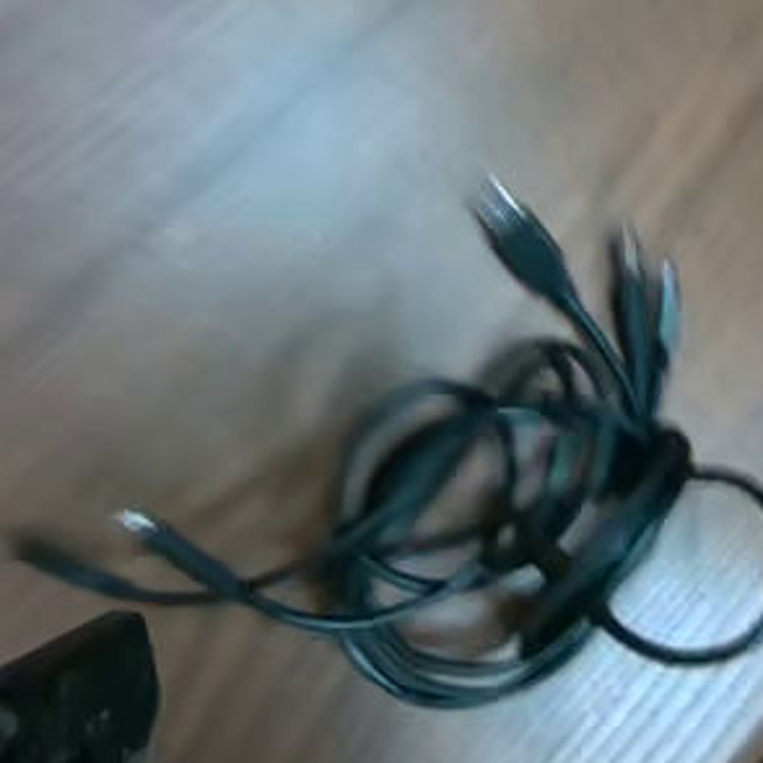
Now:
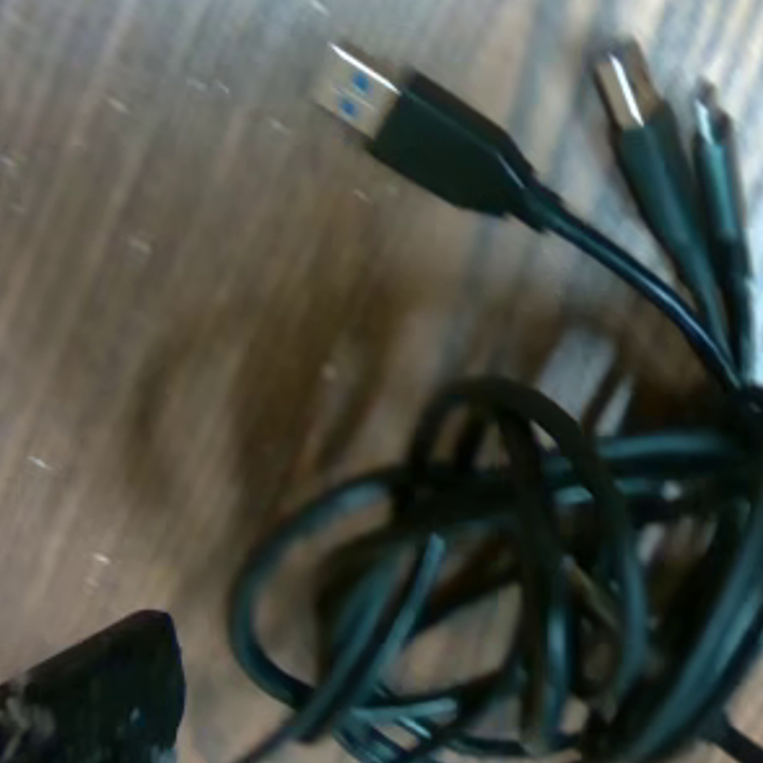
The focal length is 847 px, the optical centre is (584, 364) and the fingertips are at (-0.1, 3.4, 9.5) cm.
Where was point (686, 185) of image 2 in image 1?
[645, 311]
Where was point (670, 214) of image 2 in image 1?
[632, 322]
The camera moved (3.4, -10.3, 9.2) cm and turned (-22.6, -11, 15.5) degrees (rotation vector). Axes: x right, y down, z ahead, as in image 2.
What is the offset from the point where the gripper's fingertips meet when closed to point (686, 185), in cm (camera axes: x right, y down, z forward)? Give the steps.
In image 1: (645, 311)
Lens distortion: small
Without the rotation = (645, 311) rotated by (22.6, 11, -15.5) degrees = (761, -99)
Shift in y = -99 - 185 = -284 px
Pixels from centre = -99 - 364 = -463 px
Depth = (focal length * move down - pixels from centre * move ahead) / shift = (847 * (-10.3) - (-463) * 9.2) / (-284) = (-8724.1 - (-4259.6)) / (-284) = -4464.5 / (-284) = 15.7 cm
Right of the camera = (x - centre x) * depth / focal length = (686 - 584) * 15.7 / 847 = 1.9 cm
Down from the camera = (y - centre y) * depth / focal length = (185 - 364) * 15.7 / 847 = -3.3 cm
Offset = (right, down, depth) - fingertips = (1.9, -3.3, 15.7) - (-0.1, 3.4, 9.5) = (2.0, -6.7, 6.2) cm
Between the fingers? no
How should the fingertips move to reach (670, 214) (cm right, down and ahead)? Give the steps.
In image 1: (632, 322)
Lens distortion: small
Without the rotation = (632, 322) rotated by (22.6, 11, -15.5) degrees = (749, -80)
Shift in y = -80 - 214 = -294 px
Pixels from centre = -80 - 364 = -444 px
Depth = (focal length * move down - pixels from centre * move ahead) / shift = (847 * (-10.3) - (-444) * 9.2) / (-294) = (-8724.1 - (-4084.8)) / (-294) = -4639.3 / (-294) = 15.8 cm
Right of the camera = (x - centre x) * depth / focal length = (670 - 584) * 15.8 / 847 = 1.6 cm
Down from the camera = (y - centre y) * depth / focal length = (214 - 364) * 15.8 / 847 = -2.8 cm
Offset = (right, down, depth) - fingertips = (1.6, -2.8, 15.8) - (-0.1, 3.4, 9.5) = (1.7, -6.2, 6.3) cm
Between the fingers? no
